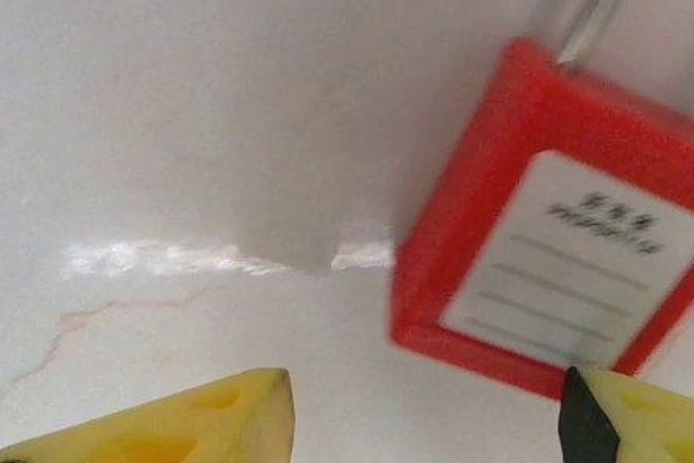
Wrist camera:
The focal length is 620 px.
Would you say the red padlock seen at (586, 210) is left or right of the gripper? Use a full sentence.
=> Aligning the TCP with the red padlock seen at (586, 210) requires a shift to the right.
